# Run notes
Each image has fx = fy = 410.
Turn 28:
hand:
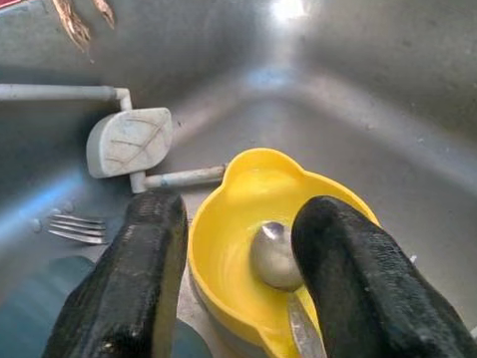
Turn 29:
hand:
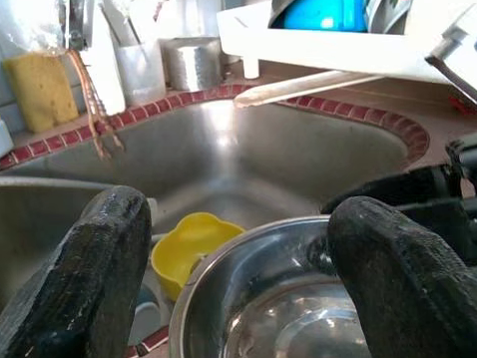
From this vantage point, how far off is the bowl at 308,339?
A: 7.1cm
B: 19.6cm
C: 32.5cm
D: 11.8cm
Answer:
B
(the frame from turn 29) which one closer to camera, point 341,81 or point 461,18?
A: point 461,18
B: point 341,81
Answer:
A
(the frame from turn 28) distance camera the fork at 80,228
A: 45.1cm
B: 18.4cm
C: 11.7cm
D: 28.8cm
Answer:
D
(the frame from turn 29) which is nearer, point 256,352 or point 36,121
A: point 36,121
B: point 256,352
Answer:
B
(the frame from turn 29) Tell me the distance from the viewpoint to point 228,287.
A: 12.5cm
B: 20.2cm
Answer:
B
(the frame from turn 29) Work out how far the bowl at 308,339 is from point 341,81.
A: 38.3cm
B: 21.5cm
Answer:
A
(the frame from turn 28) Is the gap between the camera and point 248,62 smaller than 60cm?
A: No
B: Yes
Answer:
B
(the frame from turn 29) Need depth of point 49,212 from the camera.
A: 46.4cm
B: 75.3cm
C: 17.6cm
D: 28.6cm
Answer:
A
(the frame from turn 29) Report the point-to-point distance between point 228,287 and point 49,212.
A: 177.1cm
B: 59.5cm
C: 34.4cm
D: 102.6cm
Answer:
C
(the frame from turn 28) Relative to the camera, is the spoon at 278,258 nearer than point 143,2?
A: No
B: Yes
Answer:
B
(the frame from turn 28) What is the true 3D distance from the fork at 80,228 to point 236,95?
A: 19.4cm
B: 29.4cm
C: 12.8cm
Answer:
A
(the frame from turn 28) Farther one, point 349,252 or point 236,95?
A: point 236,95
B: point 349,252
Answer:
A
